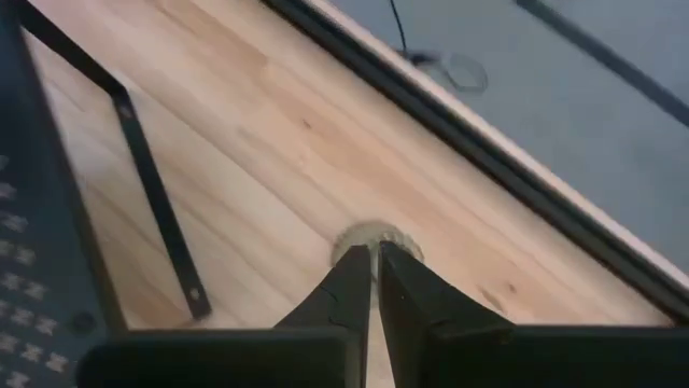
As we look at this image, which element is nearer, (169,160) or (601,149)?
(169,160)

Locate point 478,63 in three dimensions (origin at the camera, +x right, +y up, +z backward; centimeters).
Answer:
(48.4, 47.1, -122.6)

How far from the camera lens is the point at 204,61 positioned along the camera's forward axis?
0.317 m

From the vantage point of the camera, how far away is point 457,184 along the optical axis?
30.4 cm

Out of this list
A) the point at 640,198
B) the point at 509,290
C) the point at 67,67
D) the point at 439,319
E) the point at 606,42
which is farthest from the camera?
the point at 606,42

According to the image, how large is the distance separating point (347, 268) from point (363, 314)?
21mm

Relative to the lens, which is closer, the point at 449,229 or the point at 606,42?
the point at 449,229

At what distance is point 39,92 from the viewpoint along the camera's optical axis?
0.557 ft

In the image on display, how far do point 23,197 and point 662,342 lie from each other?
21.4 centimetres

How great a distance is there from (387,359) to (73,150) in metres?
0.318

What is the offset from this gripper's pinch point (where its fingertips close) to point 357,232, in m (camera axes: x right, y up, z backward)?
(0.003, -0.011, -0.184)

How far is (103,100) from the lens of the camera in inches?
12.13

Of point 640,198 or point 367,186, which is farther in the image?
point 640,198

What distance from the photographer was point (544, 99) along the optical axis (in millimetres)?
1209

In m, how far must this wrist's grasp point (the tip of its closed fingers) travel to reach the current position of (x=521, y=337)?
0.074

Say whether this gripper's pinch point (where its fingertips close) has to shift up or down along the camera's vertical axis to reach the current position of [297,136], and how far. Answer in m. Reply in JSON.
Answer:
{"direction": "up", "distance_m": 0.071}

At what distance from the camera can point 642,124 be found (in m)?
1.204

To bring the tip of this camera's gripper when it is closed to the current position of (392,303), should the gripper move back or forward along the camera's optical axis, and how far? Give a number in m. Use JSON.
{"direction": "back", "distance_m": 0.026}

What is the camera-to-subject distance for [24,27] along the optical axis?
182 millimetres

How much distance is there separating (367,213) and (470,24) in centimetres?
123.3

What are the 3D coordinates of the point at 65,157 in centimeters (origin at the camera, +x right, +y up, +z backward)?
(-13.3, 1.9, -16.7)

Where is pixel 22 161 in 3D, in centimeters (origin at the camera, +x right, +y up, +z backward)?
(-14.7, 1.6, -15.9)

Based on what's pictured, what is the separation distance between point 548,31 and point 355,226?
136.7 cm

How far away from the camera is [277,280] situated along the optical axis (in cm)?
28.6

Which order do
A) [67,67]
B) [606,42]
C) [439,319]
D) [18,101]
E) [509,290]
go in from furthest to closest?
[606,42] → [67,67] → [509,290] → [18,101] → [439,319]

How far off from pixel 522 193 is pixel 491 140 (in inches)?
2.05

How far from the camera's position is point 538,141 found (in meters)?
1.181
